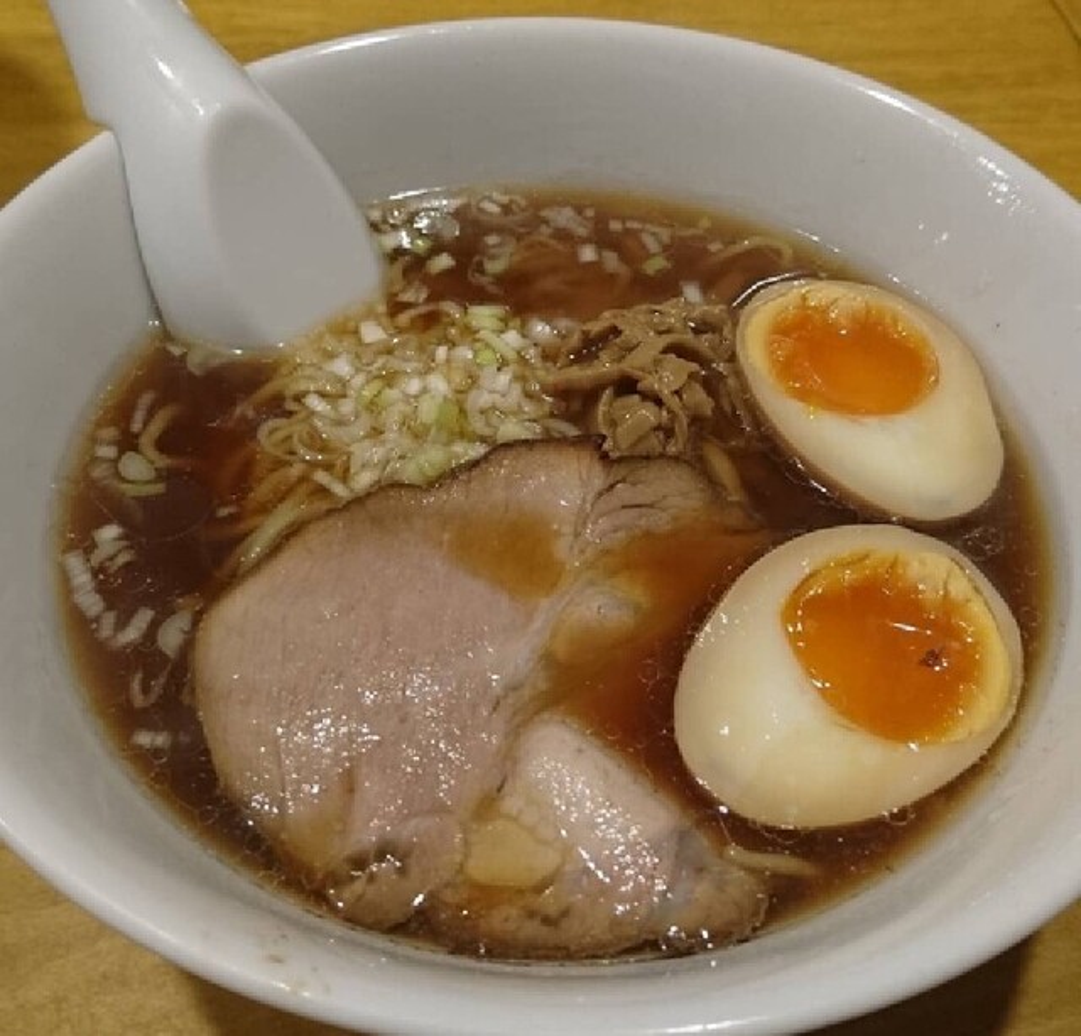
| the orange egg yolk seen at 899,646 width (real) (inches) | 1.4 |
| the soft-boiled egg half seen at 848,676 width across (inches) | 1.6 |
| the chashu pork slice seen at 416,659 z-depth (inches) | 10.9 |
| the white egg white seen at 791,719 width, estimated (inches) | 1.6 |
